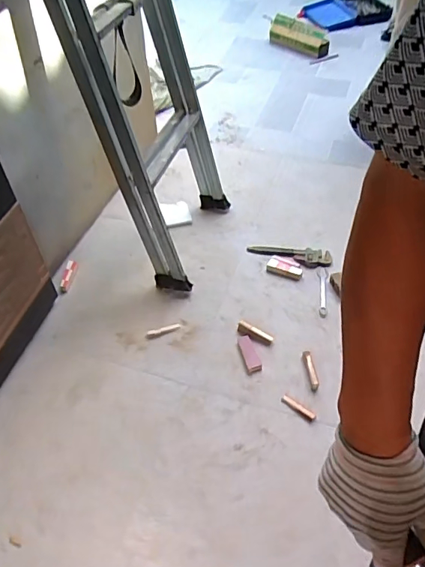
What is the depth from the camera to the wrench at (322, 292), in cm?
162.6
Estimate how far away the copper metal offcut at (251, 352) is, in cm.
147.5
